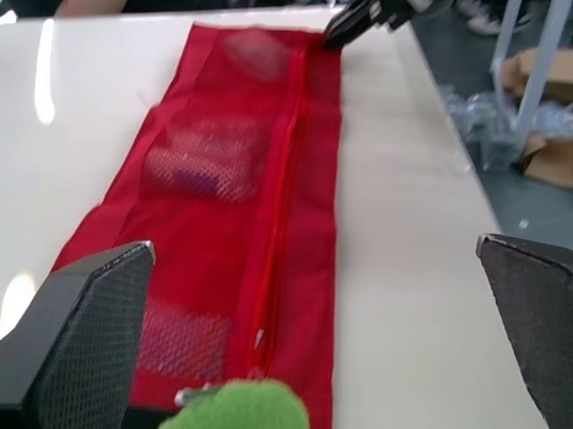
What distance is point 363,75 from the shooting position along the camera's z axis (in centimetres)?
48.7

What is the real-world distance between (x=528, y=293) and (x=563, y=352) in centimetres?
1.3

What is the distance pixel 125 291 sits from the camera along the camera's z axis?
3.34 inches

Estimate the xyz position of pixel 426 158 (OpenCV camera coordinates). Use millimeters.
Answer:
(114, -45, 392)

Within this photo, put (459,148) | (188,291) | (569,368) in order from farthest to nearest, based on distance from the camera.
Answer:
(459,148)
(188,291)
(569,368)

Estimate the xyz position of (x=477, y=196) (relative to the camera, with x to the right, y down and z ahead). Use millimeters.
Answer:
(142, -13, 358)

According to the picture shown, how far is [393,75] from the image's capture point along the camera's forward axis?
0.485 meters

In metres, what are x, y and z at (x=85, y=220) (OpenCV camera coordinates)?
(-0.139, 0.004, 0.327)

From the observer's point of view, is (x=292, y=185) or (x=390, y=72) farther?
(x=390, y=72)

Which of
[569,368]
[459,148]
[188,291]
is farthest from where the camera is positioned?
[459,148]

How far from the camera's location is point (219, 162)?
362mm

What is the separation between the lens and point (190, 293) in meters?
0.281

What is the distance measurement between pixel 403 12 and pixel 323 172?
0.692ft

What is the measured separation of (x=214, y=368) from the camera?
0.246 m

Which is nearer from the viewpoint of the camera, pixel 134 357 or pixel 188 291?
pixel 134 357

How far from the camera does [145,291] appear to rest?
0.096 metres

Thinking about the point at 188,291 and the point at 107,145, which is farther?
the point at 107,145

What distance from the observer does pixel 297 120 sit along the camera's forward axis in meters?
0.401

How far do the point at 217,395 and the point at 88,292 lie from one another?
0.167 m

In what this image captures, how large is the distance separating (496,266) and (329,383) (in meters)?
0.168

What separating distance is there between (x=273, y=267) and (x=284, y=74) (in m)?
0.240

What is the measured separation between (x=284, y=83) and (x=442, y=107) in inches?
5.83

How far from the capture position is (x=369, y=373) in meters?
0.253
